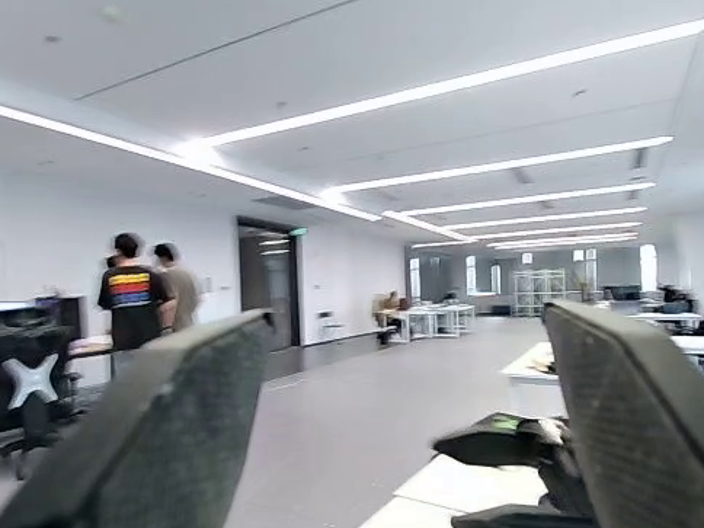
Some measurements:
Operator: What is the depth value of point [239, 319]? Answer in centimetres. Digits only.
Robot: 8.6
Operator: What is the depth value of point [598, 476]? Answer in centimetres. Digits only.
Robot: 7.0
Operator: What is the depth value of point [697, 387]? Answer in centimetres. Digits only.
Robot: 5.7
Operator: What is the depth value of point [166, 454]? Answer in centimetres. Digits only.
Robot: 6.1
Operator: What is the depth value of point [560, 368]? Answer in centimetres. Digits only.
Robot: 8.6
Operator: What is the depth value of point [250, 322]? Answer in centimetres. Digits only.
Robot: 8.7
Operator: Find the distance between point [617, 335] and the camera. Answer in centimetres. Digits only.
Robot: 6.7
